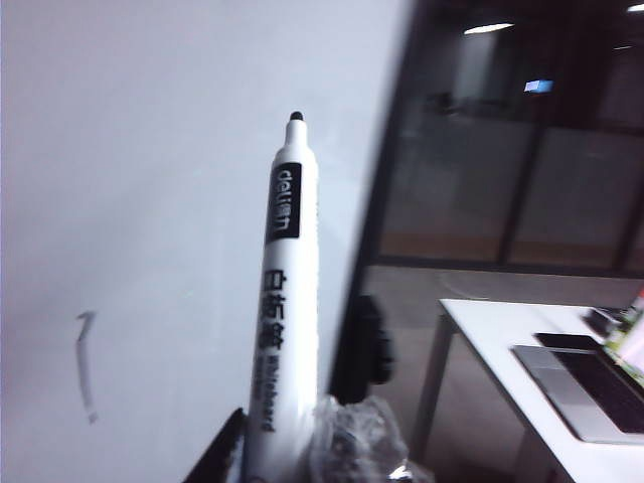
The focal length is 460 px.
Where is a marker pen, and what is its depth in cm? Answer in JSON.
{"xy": [285, 367], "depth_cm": 9.2}
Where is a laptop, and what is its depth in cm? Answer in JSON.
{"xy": [591, 379], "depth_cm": 101.8}
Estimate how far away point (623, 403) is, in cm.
95.3
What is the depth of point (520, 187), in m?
3.416
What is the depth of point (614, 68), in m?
3.163
